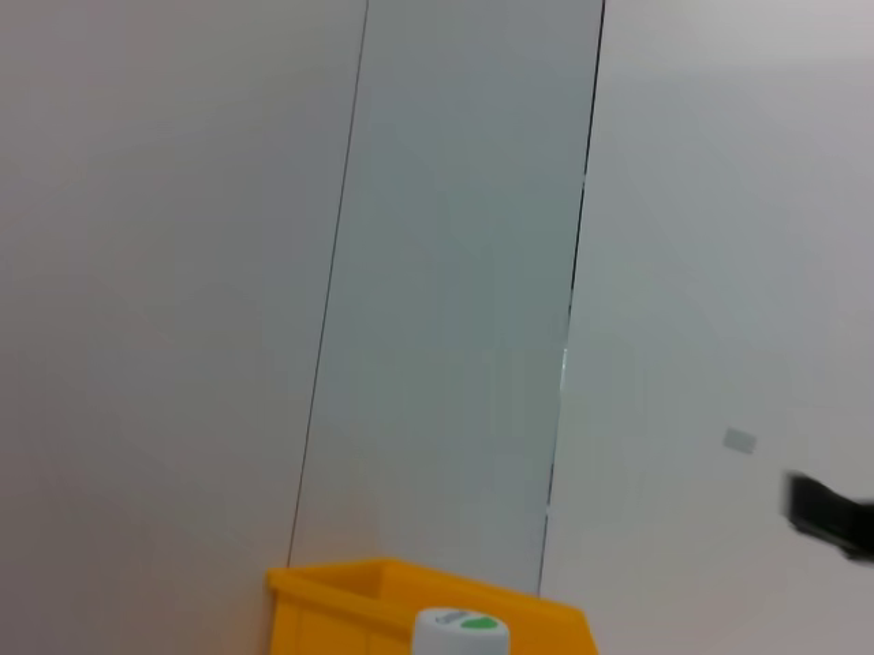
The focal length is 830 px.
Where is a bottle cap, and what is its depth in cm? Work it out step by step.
Pixel: (463, 632)
Edges: (414, 631), (508, 631)
Size in the image = 508 - 414 = 94 px
Real size ≈ 3.1 cm
Distance = focal length · real size / size in the image = 830 · 3.1 / 94 = 27.4 cm
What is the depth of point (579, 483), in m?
0.947
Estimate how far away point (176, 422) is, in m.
0.507
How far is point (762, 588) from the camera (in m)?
0.826
